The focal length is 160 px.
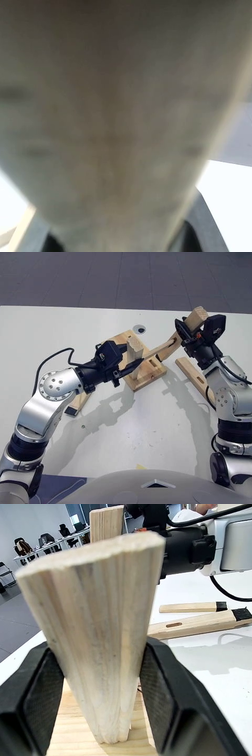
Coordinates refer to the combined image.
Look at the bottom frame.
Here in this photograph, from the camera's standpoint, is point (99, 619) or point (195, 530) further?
point (195, 530)

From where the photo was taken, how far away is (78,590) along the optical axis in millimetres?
56

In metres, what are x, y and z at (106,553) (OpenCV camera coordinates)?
(-0.007, -0.025, 0.054)

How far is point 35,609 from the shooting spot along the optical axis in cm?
5.8

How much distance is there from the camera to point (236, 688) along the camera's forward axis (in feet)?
0.74

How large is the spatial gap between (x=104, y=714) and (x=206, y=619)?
0.921 feet

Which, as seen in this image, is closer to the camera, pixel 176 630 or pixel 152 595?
pixel 152 595

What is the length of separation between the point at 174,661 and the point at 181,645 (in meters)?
0.26

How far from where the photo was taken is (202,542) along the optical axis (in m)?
0.18

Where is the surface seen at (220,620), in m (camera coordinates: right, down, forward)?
(0.173, -0.017, 0.312)

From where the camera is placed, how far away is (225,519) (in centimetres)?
17.5

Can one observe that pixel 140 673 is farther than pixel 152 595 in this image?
Yes

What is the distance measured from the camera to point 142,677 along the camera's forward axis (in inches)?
3.28

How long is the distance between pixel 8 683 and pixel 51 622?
1.06 inches

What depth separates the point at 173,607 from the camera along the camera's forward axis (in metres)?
0.41

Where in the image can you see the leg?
[96, 624]

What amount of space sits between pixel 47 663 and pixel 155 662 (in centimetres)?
4.6

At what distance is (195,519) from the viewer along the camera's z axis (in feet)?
0.61
